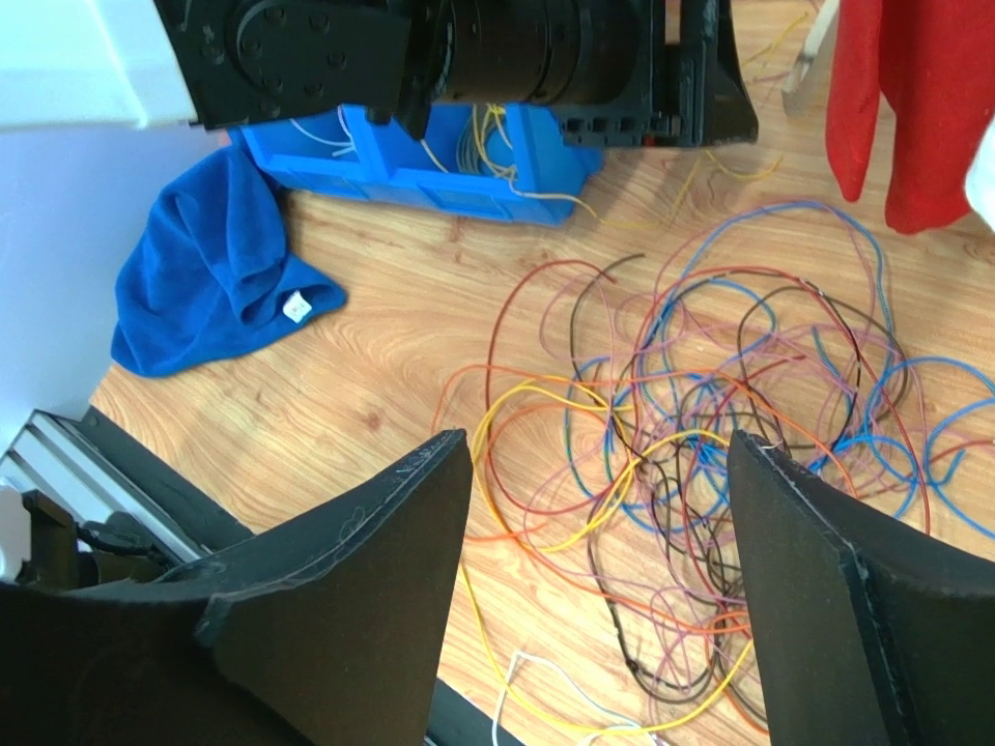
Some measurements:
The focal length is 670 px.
Lateral offset direction of the blue bin at column 384, row 169 relative to the TCP: left or right?
left
remaining end effector advance to the blue bin at column 384, row 169 (cm)?
35.4
